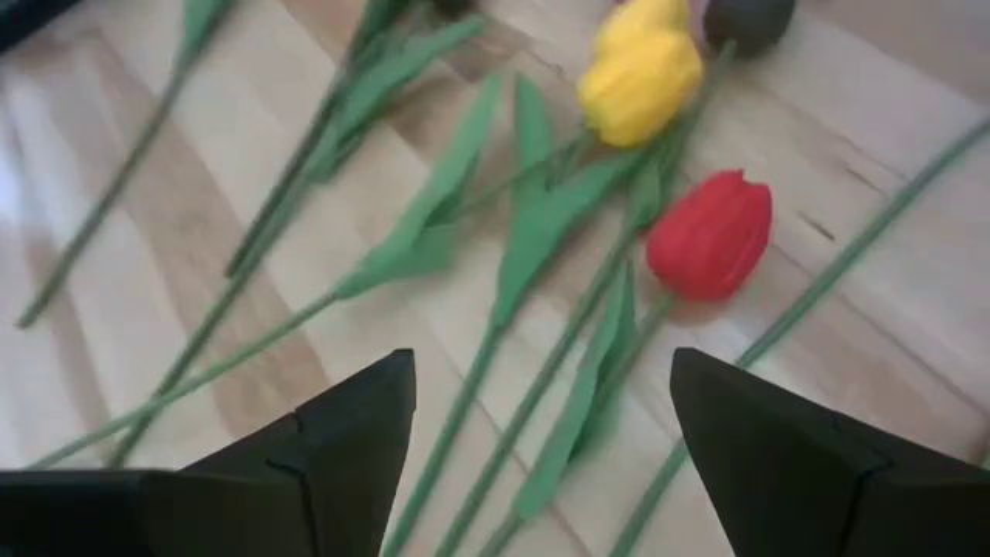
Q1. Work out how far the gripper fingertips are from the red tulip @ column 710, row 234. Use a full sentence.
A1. The red tulip @ column 710, row 234 is located 8.4 centimeters from the end effector's fingertips.

